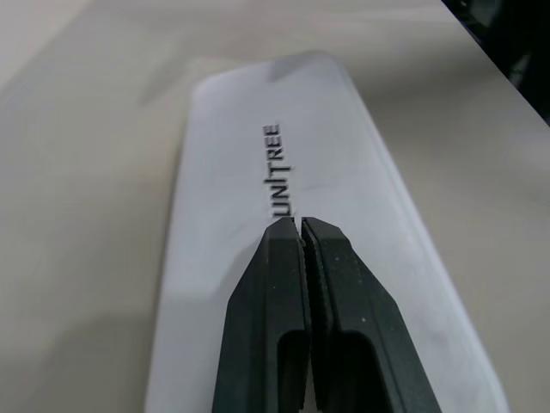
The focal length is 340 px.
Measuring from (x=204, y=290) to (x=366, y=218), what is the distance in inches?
2.10

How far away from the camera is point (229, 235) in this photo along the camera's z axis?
0.356 ft

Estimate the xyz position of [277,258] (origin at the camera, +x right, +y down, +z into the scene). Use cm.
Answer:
(0.1, 1.1, 7.2)

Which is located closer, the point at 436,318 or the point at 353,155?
the point at 436,318

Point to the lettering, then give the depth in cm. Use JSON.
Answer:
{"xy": [280, 172], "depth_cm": 12.2}

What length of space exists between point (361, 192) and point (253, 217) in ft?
0.119

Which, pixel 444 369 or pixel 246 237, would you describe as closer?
pixel 444 369

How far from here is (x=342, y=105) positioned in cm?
14.3

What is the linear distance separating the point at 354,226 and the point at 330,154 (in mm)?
33

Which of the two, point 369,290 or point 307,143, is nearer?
point 369,290

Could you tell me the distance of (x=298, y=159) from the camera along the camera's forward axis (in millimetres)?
125

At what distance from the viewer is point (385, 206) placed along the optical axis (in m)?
0.108

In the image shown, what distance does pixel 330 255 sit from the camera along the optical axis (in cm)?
7.4

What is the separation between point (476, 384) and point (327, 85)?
0.411 feet

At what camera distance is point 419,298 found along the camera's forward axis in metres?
0.088

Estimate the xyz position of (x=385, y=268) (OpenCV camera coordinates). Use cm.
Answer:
(3.1, 1.7, 9.4)

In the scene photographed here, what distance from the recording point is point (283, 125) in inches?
5.46

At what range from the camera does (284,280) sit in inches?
2.64
